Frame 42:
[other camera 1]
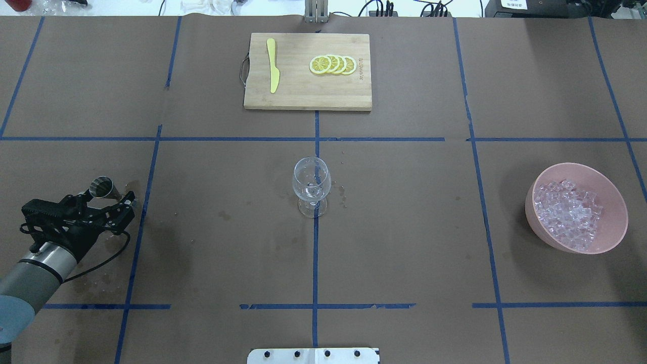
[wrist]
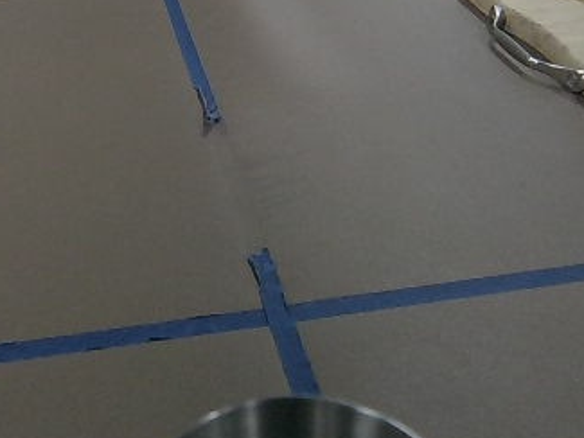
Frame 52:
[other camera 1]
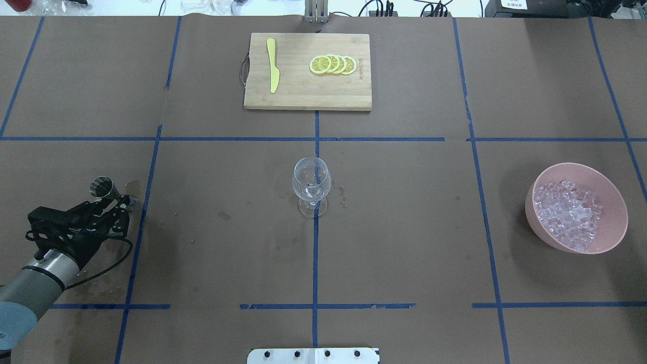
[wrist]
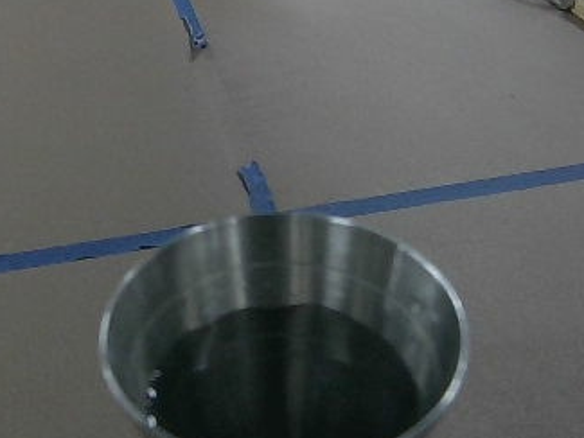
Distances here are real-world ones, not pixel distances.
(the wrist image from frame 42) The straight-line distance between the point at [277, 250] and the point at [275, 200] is 0.04 meters.
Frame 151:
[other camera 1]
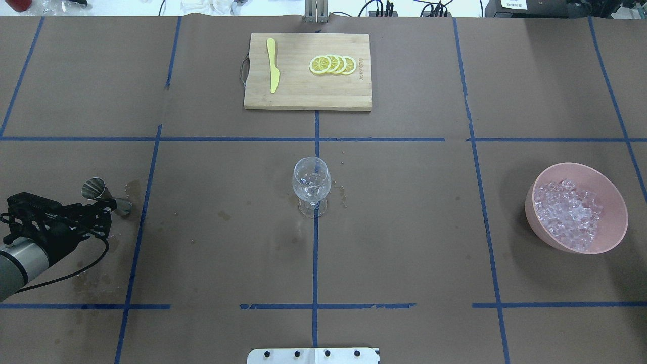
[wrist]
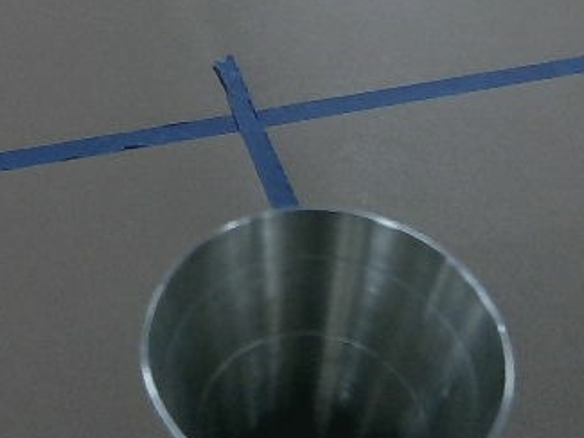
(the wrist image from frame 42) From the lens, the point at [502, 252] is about 0.36 meters away.
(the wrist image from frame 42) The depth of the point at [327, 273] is 0.35 meters.
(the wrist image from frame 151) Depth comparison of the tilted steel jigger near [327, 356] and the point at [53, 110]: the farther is the point at [53, 110].
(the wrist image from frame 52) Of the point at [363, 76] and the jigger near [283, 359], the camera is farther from the point at [363, 76].
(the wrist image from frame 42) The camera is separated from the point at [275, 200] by 0.39 meters.
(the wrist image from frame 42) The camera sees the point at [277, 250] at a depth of 0.36 meters.
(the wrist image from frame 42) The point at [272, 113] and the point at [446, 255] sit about 0.15 meters from each other.
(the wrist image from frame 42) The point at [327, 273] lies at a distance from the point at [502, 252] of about 0.08 meters.
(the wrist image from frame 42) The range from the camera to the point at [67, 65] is 0.51 meters.
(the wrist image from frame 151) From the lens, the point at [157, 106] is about 0.33 meters away.
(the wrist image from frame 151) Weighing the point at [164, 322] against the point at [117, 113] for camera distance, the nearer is the point at [164, 322].
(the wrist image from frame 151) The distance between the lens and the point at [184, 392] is 0.19 meters.
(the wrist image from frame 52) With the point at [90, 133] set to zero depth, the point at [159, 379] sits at -0.21 meters.
